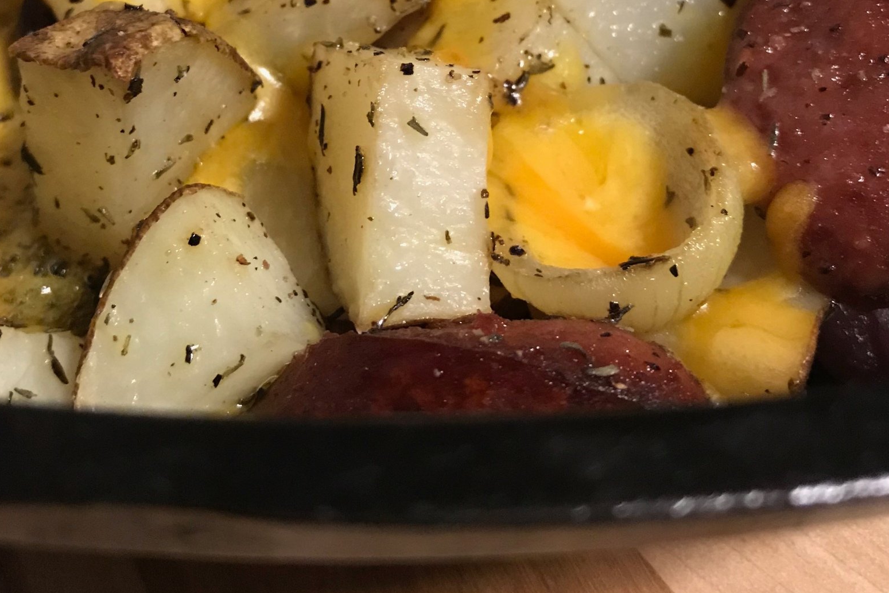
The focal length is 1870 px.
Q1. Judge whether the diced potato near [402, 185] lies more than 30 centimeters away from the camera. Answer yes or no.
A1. no

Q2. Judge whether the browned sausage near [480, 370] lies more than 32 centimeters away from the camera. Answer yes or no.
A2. no

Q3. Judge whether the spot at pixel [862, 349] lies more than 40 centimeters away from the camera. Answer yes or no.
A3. no

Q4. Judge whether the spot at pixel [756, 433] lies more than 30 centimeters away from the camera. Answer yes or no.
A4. no

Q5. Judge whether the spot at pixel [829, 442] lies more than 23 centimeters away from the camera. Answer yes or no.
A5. no

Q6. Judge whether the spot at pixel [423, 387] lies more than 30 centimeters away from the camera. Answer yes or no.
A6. no

